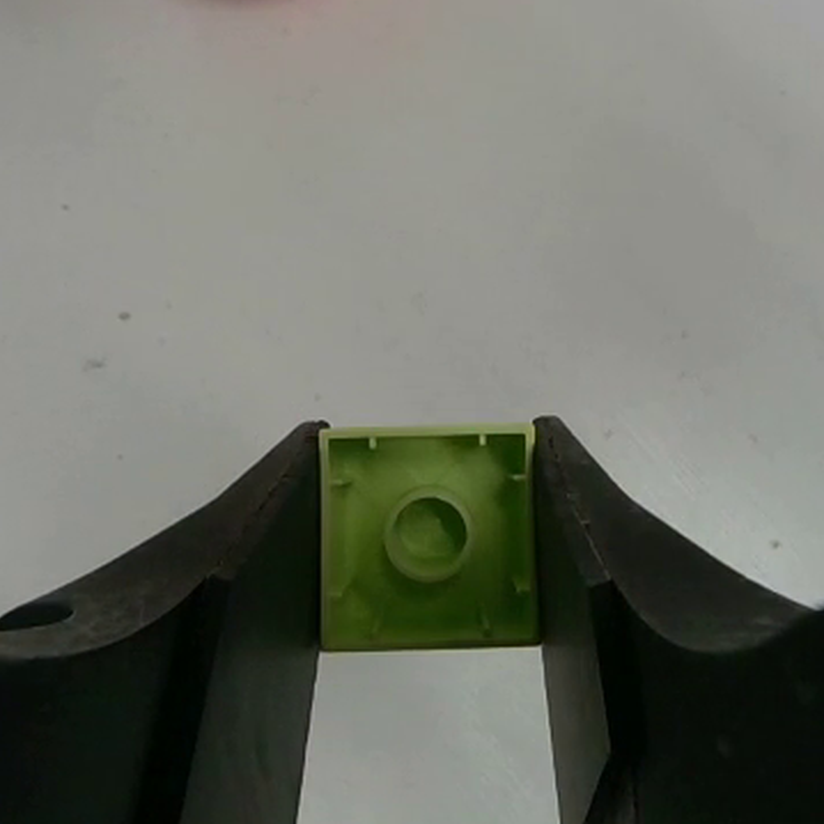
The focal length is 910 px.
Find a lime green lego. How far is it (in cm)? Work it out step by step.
Location: (428, 506)
Edge pixels: (426, 431), (429, 646)
Apparent size = √((429 - 426)² + (646 - 431)²) = 215 px
Real size ≈ 3.0 cm
Distance from the camera = focal length × real size / apparent size = 910 × 3.0 / 215 = 12.7 cm
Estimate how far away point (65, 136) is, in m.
0.476
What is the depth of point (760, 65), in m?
0.461
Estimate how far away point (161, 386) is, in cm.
43.6
